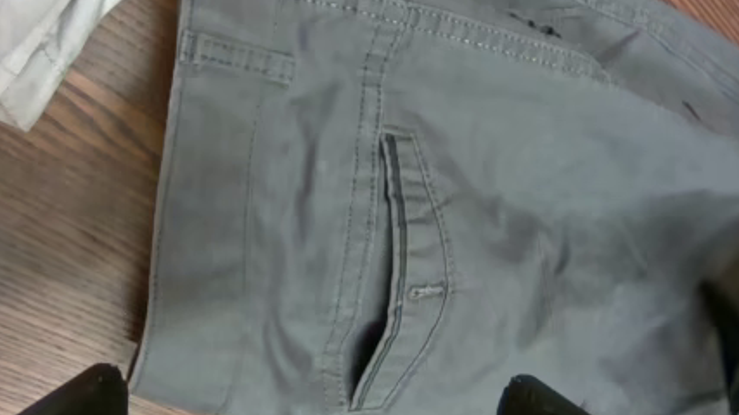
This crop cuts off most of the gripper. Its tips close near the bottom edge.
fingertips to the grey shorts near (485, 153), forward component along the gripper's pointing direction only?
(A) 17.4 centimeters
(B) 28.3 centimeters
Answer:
A
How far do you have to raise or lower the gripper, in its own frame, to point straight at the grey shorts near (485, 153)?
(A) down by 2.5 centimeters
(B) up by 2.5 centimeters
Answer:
A
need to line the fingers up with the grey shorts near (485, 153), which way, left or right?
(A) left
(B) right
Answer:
B
